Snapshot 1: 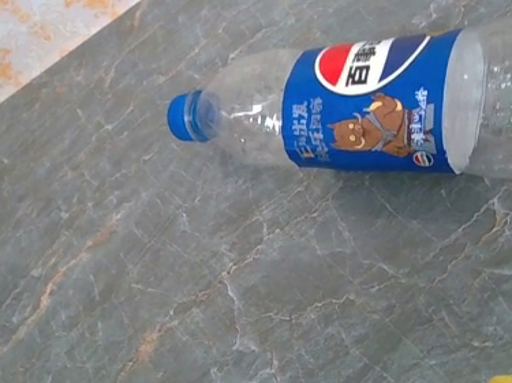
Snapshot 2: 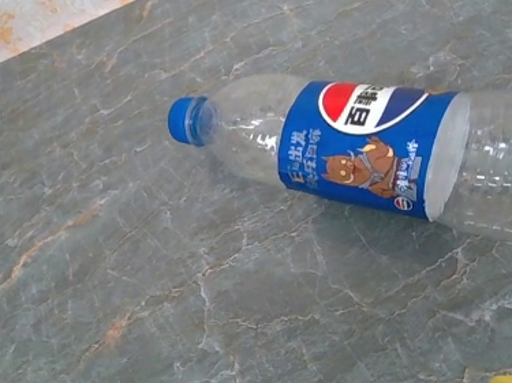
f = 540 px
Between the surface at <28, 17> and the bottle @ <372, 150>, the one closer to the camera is the bottle @ <372, 150>.
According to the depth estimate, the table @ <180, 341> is 293 mm from the camera.
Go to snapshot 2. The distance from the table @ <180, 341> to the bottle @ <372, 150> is 146 mm.
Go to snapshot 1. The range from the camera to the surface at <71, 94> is 489 mm.
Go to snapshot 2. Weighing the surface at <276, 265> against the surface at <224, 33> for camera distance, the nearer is the surface at <276, 265>.
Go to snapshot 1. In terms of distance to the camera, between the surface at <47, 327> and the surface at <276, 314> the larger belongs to the surface at <47, 327>.
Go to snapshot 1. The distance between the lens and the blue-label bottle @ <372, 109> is 231 mm.
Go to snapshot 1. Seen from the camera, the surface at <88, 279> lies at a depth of 355 mm.
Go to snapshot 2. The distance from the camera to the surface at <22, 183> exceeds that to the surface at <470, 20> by 92 mm.
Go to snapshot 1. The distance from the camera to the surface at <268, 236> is 293 mm.
